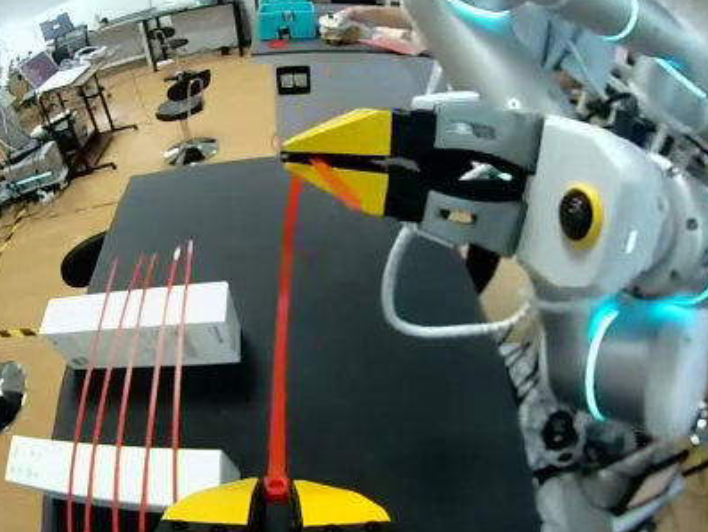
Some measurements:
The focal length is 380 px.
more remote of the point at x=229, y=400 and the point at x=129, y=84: the point at x=129, y=84
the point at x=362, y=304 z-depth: 0.6 m
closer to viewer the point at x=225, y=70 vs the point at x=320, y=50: the point at x=320, y=50
